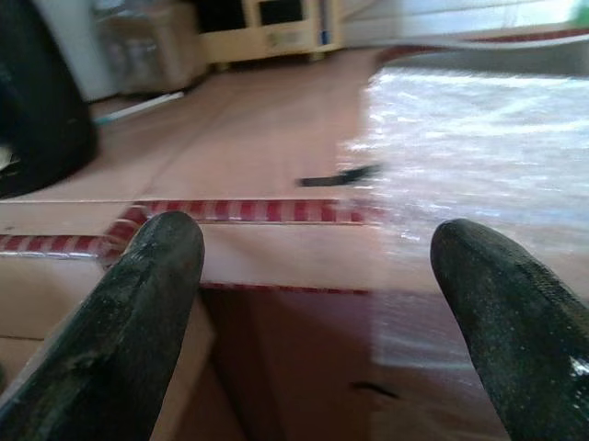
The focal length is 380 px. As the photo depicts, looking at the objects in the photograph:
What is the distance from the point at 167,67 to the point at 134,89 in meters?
0.062

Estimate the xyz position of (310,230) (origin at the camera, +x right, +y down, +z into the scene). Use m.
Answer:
(0.010, 0.007, 0.256)

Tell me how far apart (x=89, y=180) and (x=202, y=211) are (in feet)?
0.487

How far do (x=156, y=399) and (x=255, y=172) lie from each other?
0.852 ft

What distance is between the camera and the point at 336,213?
0.252 meters

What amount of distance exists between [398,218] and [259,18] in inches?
17.79

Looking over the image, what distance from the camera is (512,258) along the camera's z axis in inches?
2.90

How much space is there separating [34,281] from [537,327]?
0.318 meters

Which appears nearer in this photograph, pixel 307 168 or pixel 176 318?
pixel 176 318

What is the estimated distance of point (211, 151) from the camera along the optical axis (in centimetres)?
36.6

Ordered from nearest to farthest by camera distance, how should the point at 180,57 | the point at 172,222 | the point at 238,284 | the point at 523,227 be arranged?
the point at 172,222, the point at 523,227, the point at 238,284, the point at 180,57

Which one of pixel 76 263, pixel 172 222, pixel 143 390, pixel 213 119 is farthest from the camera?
pixel 213 119

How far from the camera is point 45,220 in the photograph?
298mm

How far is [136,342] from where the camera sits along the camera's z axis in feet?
0.206

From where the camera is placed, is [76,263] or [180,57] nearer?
[76,263]

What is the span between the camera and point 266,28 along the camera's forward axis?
0.553 m

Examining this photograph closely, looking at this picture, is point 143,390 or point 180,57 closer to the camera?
point 143,390

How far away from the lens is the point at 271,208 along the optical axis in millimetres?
273

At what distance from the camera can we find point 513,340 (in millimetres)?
67

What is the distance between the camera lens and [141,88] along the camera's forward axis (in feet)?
1.705

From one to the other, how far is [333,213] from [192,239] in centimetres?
16.8

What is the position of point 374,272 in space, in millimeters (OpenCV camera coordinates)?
(54, 37, 256)

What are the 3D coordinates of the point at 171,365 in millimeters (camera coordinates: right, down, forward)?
(-27, 32, 80)
